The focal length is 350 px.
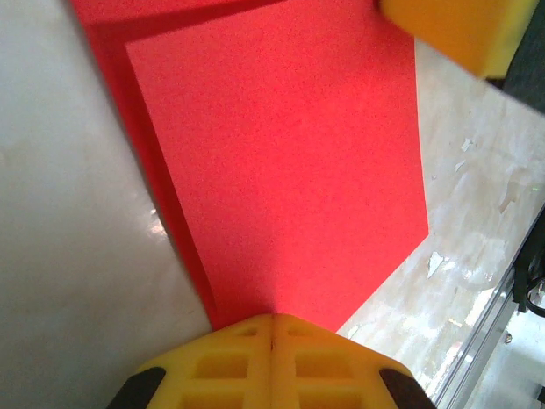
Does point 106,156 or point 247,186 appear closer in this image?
point 106,156

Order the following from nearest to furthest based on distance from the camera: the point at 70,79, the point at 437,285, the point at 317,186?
1. the point at 70,79
2. the point at 317,186
3. the point at 437,285

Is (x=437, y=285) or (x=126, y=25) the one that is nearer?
(x=126, y=25)

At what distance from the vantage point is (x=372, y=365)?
65 millimetres

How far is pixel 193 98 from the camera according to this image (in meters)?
0.065

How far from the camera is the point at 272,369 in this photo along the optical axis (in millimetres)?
64

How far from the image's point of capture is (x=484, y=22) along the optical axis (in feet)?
0.238

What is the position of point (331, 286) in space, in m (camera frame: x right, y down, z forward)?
(0.019, 0.026, 0.110)

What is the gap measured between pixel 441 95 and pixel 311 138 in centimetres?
7.3

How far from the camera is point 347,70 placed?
0.093 metres

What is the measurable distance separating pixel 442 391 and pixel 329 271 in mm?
176

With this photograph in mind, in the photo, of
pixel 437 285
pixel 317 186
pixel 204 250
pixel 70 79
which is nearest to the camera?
pixel 70 79

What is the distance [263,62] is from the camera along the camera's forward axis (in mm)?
74

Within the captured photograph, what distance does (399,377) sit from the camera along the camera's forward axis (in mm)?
62

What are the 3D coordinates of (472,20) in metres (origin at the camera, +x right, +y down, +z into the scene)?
(0.043, -0.040, 0.074)

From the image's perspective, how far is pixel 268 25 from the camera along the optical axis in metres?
0.073

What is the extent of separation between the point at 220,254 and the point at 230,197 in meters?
0.013

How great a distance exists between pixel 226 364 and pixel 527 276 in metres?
0.311

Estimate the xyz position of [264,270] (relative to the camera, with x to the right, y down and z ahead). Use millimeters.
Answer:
(-2, 17, 88)

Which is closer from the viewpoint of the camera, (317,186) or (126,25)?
(126,25)

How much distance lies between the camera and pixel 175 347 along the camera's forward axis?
7.5cm

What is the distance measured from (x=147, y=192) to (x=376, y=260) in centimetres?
9.0

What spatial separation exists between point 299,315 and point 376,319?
0.162 ft
